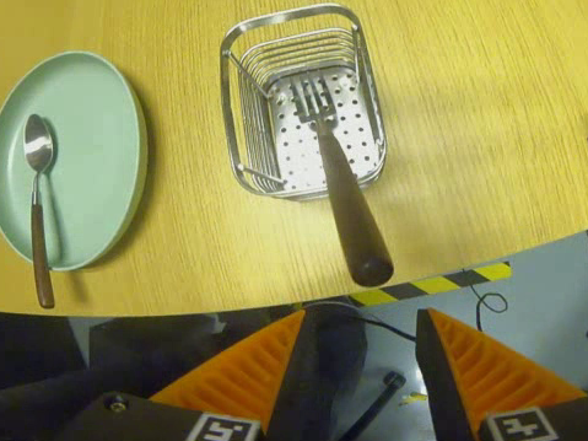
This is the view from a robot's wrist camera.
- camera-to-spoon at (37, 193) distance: 0.325 meters.
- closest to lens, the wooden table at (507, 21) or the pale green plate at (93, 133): The wooden table.
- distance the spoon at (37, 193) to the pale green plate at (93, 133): 0.095 meters.
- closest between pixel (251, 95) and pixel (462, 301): Pixel (251, 95).
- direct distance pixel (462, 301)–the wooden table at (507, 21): 0.939 meters.
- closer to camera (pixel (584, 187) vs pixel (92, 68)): Pixel (584, 187).
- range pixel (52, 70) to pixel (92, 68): 0.053 meters.
